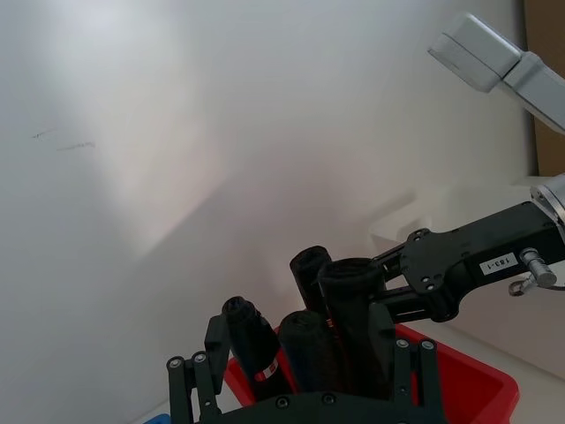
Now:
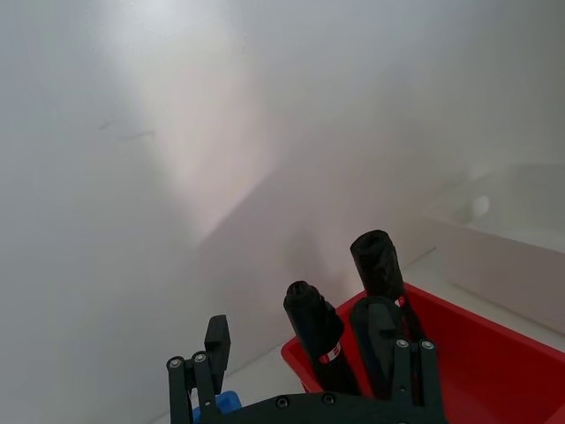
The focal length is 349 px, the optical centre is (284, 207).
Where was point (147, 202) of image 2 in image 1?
[85, 215]
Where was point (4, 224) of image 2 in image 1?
out of view
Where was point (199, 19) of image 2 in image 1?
[146, 34]
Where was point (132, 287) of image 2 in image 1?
[65, 305]
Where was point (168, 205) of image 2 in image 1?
[107, 219]
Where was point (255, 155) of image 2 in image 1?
[202, 171]
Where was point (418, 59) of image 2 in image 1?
[365, 85]
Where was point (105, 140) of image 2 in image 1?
[40, 150]
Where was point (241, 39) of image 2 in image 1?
[189, 56]
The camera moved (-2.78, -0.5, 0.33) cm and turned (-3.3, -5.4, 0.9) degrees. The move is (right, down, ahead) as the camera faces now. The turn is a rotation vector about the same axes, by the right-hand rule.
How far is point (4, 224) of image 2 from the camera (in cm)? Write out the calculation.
Match in image 1: out of view, so can't triangulate
Depth by eye ≈ 36.6 cm
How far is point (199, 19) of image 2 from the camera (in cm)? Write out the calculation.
Match in image 1: (146, 34)
Lens distortion: small
Without the rotation = (146, 34) rotated by (3.3, 5.4, -0.9) degrees = (176, 16)
Parallax in x = 176 - 199 = -23 px
Pixels from centre = 176 - 284 = -108 px
Depth = (focal length * move right - pixels from centre * move ahead) / parallax = (349 * (-2.78) - (-108) * 0.33) / (-23) = (-970.22 - (-35.64)) / (-23) = -934.58 / (-23) = 40.6 cm
